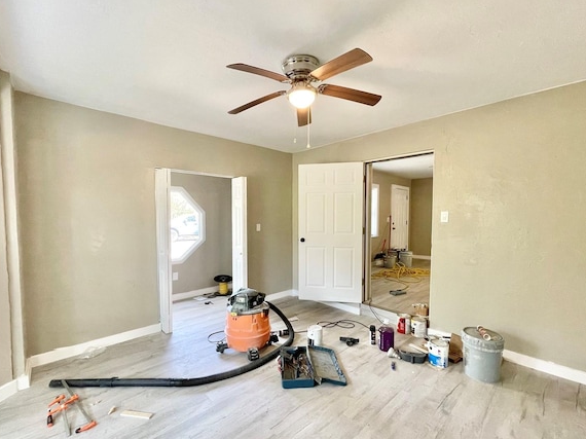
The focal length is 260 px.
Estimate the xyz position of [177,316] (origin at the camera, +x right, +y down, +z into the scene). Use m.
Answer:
(-1.62, 1.36, 3.71)

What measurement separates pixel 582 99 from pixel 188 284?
5.29 metres

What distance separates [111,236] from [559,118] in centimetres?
439

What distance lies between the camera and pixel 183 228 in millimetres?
4700

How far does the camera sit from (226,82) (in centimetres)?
220

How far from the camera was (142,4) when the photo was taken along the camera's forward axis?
4.66 ft

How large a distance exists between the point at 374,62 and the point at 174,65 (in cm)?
145

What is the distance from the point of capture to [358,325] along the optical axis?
3.36m

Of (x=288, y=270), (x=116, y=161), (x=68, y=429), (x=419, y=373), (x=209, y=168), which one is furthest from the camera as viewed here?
(x=288, y=270)

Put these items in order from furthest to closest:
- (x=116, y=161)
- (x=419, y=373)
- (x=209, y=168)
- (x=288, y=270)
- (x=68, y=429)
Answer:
(x=288, y=270) > (x=209, y=168) > (x=116, y=161) > (x=419, y=373) > (x=68, y=429)

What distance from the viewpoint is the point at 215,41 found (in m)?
1.70

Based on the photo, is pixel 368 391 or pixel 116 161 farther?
pixel 116 161

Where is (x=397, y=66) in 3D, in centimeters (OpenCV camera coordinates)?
(77, -112, 195)

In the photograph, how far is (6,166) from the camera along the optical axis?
205 cm

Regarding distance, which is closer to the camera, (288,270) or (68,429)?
(68,429)

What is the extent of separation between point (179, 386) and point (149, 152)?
8.09ft

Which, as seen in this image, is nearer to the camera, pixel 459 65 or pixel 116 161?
pixel 459 65

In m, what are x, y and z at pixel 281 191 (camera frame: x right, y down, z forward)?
(-0.19, -0.47, 4.52)

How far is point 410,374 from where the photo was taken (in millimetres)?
2267

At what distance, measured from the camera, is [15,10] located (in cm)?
147

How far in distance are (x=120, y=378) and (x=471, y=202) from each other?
12.0 feet

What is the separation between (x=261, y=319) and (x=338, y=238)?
1.73 m

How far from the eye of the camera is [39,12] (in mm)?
1488
